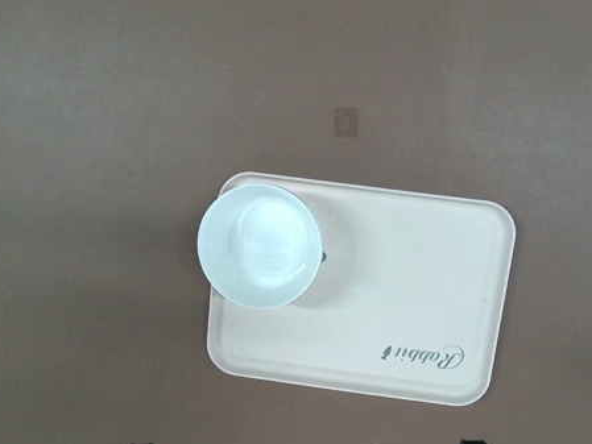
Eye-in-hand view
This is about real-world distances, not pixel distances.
dist pixel 508,353 to pixel 488,349: 2.2 centimetres.
pixel 269,144 range from camera: 53.8 centimetres.
Euclidean distance pixel 429,214 to pixel 314,75: 18.2 centimetres.
depth at pixel 508,353: 51.8 centimetres.
pixel 576,231 depth: 49.7 centimetres.
depth to pixel 178,24: 54.2 centimetres.
pixel 314,75 distance to camera: 52.6 centimetres.
